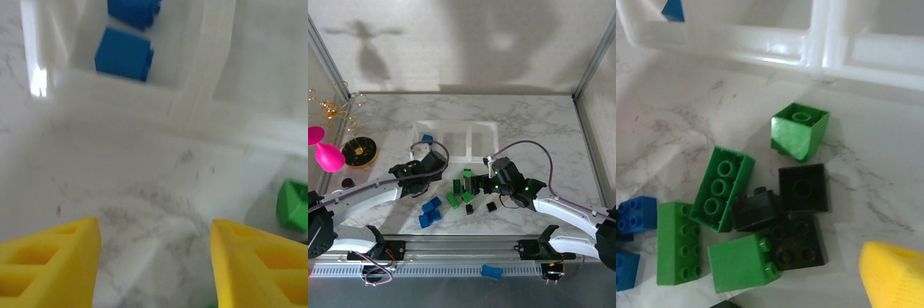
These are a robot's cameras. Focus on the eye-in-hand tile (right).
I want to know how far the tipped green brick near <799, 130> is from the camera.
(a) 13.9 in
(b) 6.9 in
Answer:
b
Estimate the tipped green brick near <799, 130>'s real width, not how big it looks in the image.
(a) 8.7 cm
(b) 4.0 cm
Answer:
b
